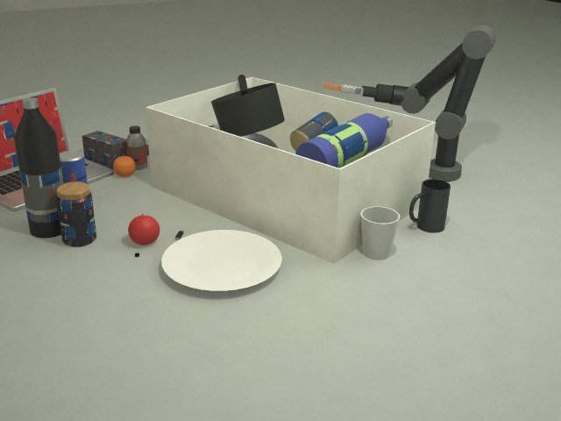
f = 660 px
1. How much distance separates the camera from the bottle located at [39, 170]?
~144 cm.
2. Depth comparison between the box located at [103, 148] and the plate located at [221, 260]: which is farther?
The box.
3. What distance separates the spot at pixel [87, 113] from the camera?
~231 cm.
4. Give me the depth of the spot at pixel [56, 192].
~148 cm.
